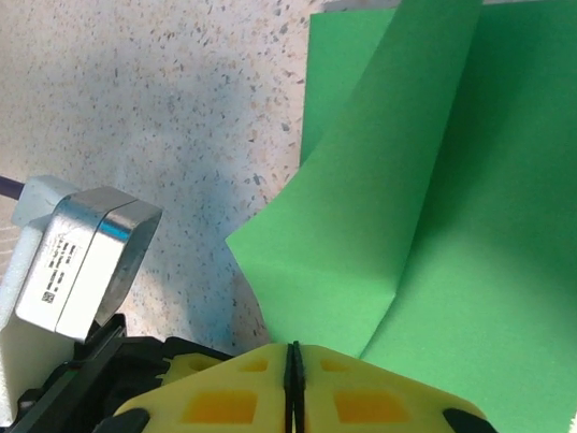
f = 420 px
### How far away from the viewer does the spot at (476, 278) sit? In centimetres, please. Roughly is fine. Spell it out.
twelve centimetres

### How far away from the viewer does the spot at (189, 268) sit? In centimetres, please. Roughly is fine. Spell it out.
twenty-two centimetres

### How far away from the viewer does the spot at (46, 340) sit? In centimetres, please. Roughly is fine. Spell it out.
fifteen centimetres

